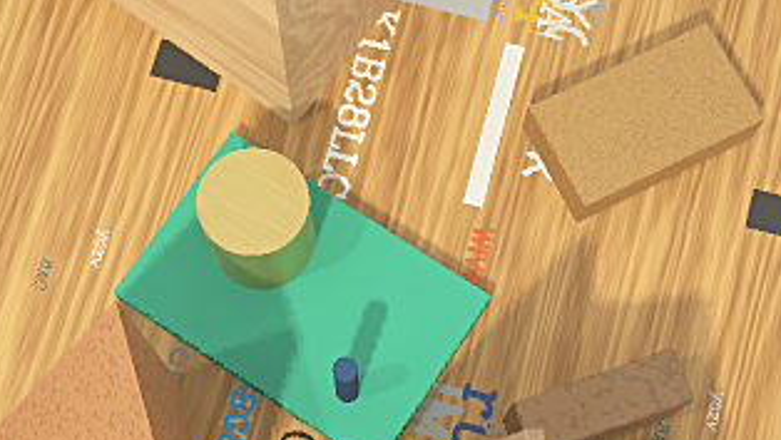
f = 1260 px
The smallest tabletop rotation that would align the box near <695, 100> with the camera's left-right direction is 27°.
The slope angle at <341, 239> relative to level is 0°.
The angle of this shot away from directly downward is 18°.
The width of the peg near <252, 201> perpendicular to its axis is 3cm.
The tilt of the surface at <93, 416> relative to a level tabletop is 58°.
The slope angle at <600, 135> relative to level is 0°.
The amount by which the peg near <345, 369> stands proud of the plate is 4cm.
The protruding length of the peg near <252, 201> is 4cm.
